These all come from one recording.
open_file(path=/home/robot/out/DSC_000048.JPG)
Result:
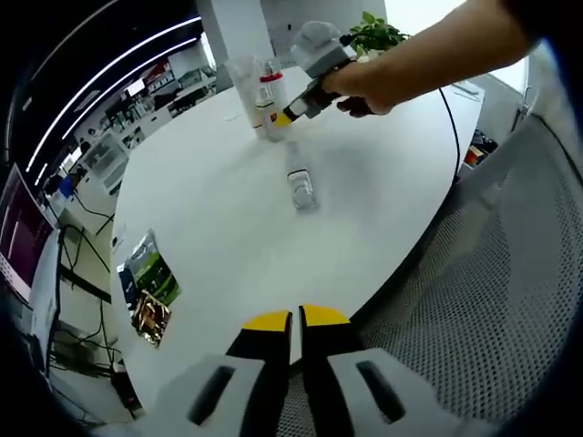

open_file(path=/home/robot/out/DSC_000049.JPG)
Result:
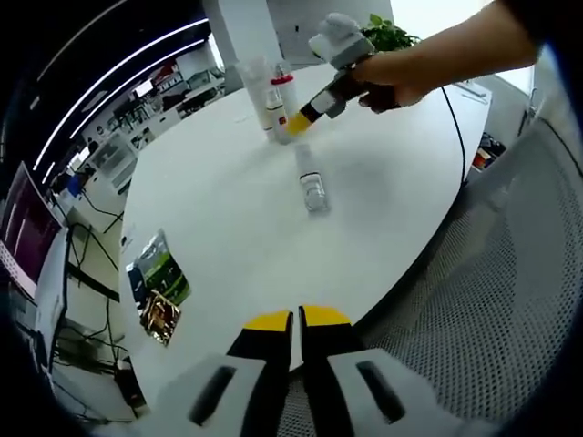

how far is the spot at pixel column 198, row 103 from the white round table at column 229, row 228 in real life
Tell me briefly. Around 263.1cm.
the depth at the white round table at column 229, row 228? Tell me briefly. Around 25.9cm.
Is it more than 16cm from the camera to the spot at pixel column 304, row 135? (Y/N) Y
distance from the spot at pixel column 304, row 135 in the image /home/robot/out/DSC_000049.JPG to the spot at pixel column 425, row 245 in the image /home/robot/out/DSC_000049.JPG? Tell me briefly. Around 31.0cm.
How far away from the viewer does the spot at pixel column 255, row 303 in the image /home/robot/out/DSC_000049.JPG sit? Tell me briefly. 18.8cm.
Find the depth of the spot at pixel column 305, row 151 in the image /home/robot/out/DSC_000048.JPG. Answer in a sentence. It's 32.0cm away.
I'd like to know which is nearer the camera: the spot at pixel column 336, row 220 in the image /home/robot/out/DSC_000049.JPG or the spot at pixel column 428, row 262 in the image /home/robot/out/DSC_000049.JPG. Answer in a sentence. The spot at pixel column 428, row 262 in the image /home/robot/out/DSC_000049.JPG is closest.
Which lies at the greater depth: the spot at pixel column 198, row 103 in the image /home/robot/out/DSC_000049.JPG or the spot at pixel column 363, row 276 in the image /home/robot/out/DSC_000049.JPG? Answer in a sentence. My answer is the spot at pixel column 198, row 103 in the image /home/robot/out/DSC_000049.JPG.
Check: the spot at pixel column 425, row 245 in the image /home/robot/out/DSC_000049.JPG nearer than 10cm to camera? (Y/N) N
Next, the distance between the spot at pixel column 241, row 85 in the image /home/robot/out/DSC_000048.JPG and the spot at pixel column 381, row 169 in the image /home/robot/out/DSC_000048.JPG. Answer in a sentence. I get 28.0cm.
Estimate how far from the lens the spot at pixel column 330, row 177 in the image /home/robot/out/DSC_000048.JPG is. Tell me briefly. Close to 27.0cm.
